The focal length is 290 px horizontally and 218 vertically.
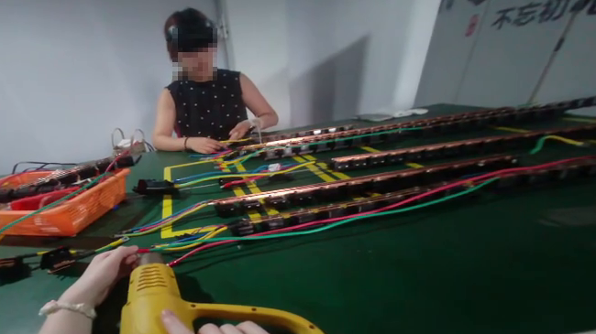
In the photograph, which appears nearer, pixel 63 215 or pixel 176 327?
pixel 176 327

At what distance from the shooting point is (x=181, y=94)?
4.221 feet

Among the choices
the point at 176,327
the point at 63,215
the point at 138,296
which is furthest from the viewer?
the point at 63,215

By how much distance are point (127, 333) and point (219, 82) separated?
1312 mm

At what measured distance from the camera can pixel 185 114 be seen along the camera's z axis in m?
1.29

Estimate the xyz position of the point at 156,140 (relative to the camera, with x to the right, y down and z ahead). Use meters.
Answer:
(-0.588, -0.165, 1.209)

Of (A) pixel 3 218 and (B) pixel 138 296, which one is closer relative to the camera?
(B) pixel 138 296

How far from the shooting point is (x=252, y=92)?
139.1 cm

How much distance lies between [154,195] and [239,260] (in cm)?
41.7

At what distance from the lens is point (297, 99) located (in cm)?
296.3

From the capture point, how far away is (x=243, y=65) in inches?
101.95

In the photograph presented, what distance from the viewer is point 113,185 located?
23.64 inches

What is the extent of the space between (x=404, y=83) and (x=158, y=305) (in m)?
3.67

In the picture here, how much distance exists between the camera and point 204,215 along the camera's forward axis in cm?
55.6

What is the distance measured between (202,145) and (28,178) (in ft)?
1.89

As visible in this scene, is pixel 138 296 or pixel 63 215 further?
pixel 63 215

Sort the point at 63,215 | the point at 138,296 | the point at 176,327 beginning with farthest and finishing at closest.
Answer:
the point at 63,215 → the point at 138,296 → the point at 176,327

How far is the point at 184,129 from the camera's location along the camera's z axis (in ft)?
4.21

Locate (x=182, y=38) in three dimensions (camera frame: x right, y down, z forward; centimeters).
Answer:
(-40.1, -58.7, 110.8)

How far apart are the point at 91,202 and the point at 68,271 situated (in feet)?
0.73

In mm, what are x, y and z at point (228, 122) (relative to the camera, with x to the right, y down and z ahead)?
(-298, -257, 1340)

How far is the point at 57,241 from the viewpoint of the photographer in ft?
1.50

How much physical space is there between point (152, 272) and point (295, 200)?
14.28 inches
